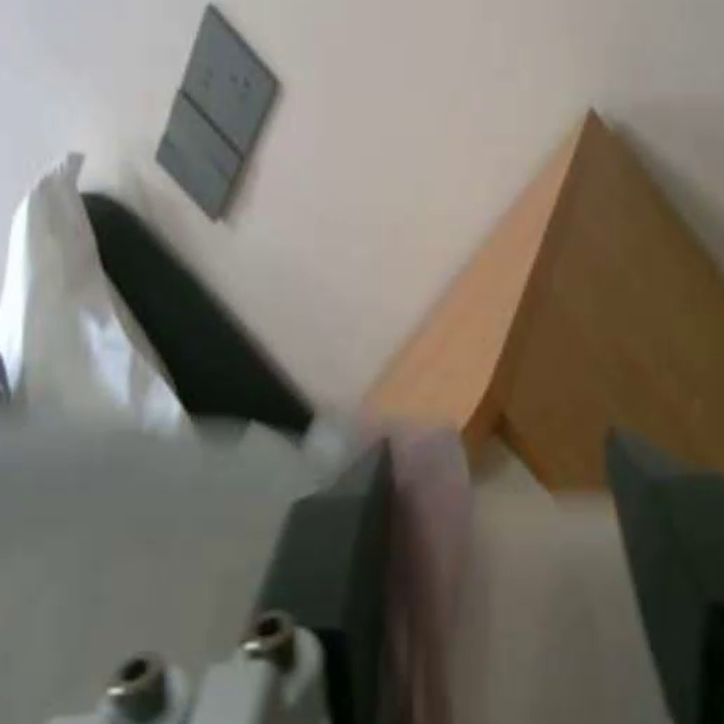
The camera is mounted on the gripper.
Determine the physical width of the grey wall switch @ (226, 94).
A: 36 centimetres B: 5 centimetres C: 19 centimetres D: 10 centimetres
D
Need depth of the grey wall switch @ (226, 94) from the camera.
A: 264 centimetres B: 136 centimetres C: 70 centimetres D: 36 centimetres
C
